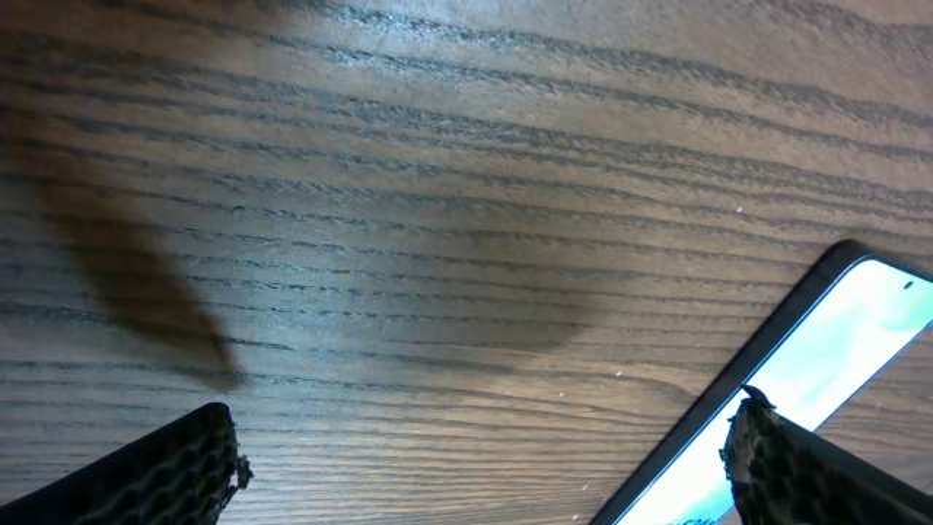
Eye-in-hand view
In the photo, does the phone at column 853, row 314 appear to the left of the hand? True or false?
false
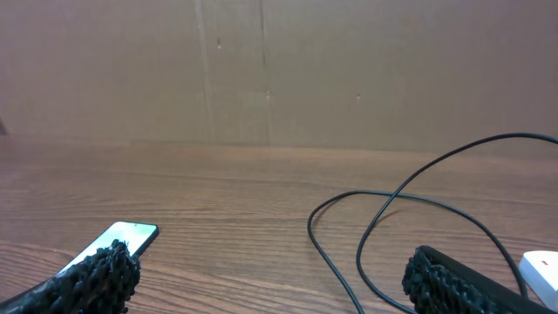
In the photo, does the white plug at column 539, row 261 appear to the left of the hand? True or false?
false
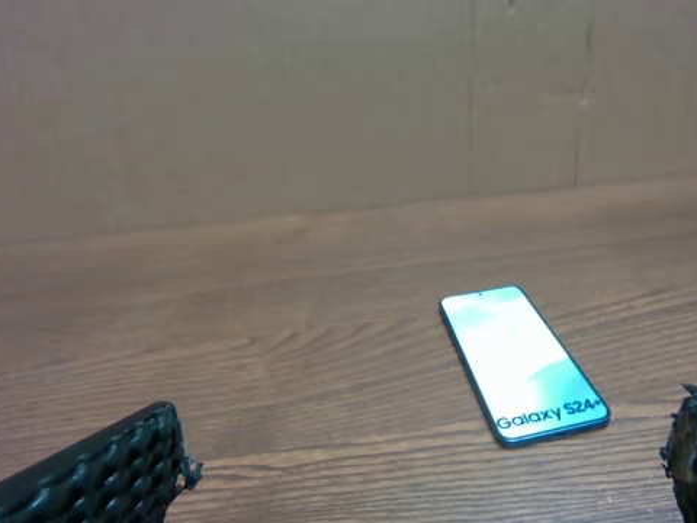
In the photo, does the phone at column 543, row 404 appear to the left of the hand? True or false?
false
